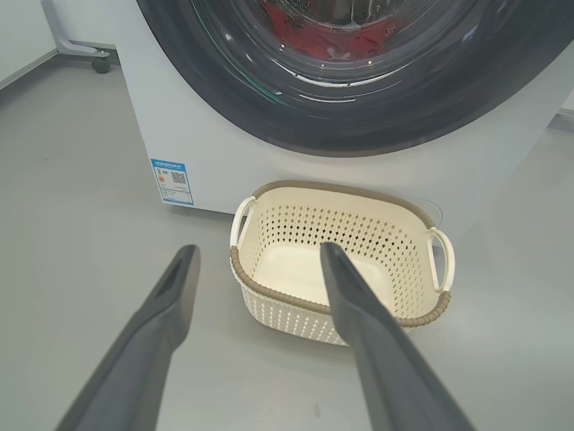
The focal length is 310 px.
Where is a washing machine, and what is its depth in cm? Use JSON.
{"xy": [374, 83], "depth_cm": 37.4}
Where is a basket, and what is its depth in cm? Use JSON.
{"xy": [304, 214], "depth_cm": 54.4}
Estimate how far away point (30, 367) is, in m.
0.428
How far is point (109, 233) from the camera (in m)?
0.601
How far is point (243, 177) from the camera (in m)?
0.536
